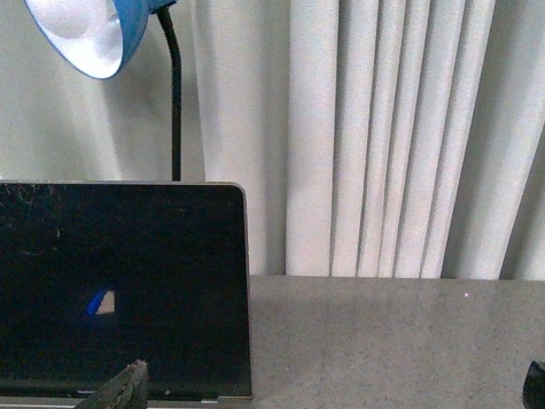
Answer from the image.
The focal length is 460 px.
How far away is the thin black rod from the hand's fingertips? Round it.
about 42 cm
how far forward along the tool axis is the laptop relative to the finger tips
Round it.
about 23 cm
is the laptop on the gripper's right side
nope
